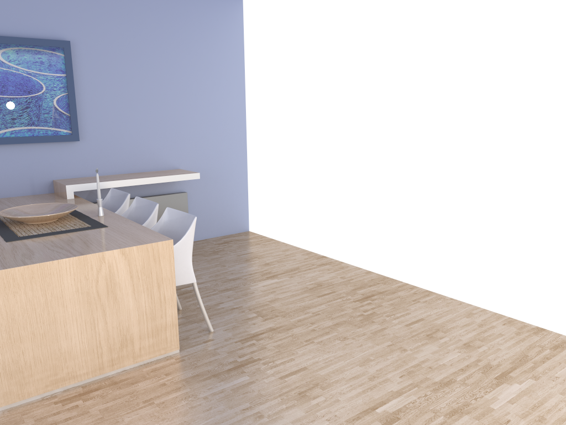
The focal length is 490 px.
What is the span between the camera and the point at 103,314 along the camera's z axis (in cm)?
269

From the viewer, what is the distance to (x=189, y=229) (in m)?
3.11

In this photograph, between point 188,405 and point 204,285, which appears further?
point 204,285

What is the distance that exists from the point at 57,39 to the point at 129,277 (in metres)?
2.84

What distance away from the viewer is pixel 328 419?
2.35 meters

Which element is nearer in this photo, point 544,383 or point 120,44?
point 544,383

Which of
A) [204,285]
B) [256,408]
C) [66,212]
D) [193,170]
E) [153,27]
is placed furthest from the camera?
[193,170]

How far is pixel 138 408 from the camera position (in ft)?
8.04

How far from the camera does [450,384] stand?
2628 mm

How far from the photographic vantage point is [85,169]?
4770mm

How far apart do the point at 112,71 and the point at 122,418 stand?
3.50 meters

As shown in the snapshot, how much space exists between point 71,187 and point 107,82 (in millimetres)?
1166

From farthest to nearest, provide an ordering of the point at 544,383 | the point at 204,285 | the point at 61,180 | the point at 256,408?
1. the point at 61,180
2. the point at 204,285
3. the point at 544,383
4. the point at 256,408

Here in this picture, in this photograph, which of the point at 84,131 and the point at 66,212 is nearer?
the point at 66,212

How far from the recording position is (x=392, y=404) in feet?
8.06

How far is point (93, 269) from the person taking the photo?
262 centimetres

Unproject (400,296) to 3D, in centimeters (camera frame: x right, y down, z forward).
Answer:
(93, 67, 387)

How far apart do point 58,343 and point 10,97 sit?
2.64 metres

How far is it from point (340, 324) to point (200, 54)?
11.1 feet

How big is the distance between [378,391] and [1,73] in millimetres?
3923

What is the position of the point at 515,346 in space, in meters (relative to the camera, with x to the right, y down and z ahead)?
(1.44, 0.83, 3.04)

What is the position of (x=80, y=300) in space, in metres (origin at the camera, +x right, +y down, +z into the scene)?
(-1.08, 0.47, 2.60)

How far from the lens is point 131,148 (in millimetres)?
5015
